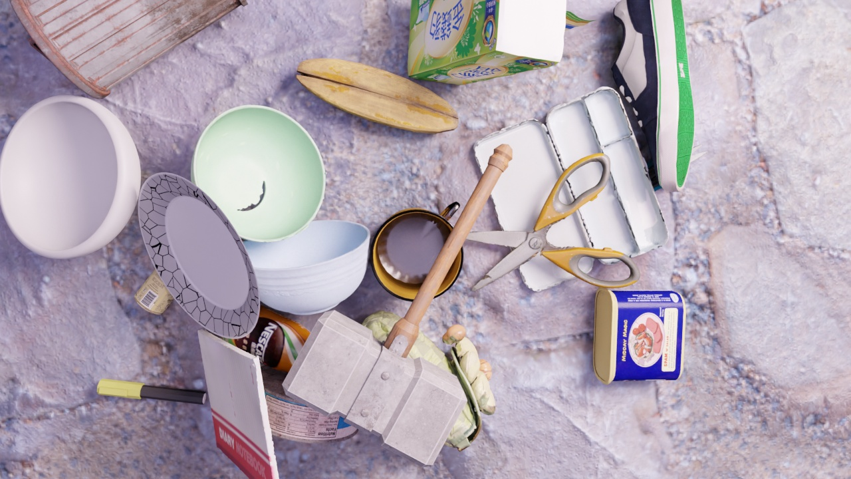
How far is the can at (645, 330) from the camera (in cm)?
75.2
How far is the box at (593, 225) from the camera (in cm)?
73.8
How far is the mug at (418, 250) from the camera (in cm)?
70.5
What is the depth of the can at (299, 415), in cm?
69.5
